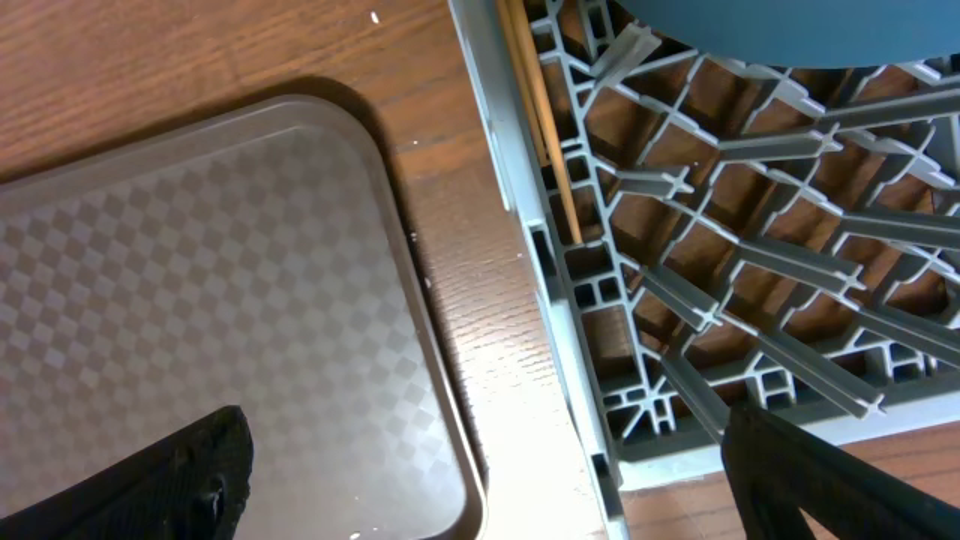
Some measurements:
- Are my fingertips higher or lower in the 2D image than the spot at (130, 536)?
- The fingertips are higher in the 2D image.
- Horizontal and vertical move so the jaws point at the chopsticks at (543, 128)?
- In the wrist camera view, aligning the jaws with the chopsticks at (543, 128) takes a move of 32 mm to the right and 34 mm up.
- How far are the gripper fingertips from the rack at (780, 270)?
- The distance from the fingertips to the rack at (780, 270) is 206 mm.
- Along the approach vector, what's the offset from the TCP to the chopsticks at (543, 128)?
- The fingertips would draw level with the chopsticks at (543, 128) after a forward move of 175 mm.
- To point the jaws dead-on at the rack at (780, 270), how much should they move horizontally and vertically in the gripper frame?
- In the tool frame, pointing the fingers straight at the rack at (780, 270) calls for a shift of 147 mm to the right and 27 mm down.
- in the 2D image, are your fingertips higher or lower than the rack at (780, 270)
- In the 2D image, the fingertips appear lower than the rack at (780, 270).
